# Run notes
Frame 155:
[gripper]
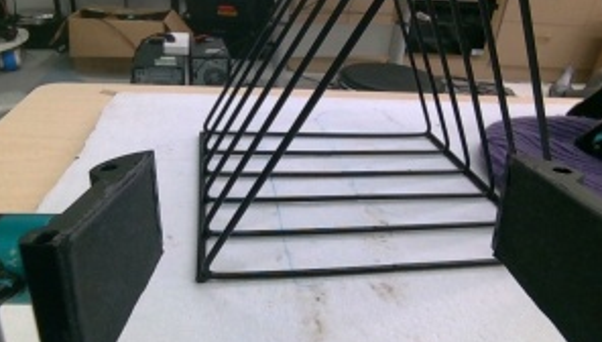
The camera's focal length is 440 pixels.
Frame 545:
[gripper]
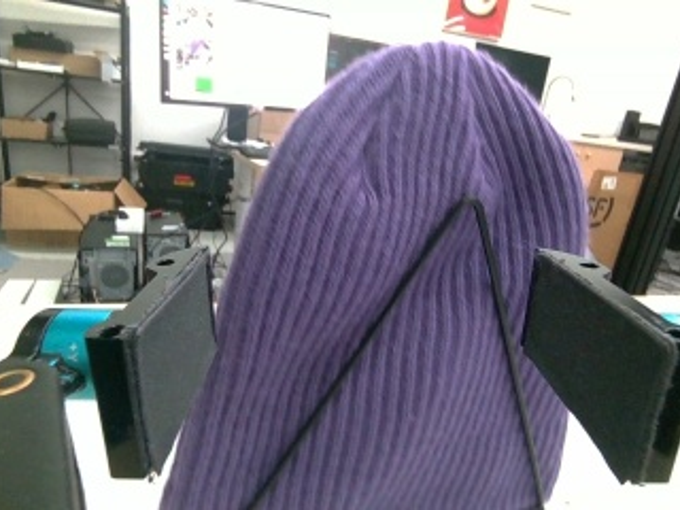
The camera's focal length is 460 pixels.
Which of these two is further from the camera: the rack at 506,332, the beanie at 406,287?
rack
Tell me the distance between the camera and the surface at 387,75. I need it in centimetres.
17.0
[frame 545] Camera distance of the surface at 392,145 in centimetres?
16.8
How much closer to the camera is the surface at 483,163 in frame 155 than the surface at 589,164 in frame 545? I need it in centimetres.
294.8
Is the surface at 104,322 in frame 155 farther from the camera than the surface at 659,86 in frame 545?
nope
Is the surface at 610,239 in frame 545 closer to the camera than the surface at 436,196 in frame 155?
nope
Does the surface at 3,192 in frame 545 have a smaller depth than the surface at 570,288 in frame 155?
nope
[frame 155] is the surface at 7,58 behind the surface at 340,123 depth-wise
yep
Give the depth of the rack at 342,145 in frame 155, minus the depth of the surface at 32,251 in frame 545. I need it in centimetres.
-184.8
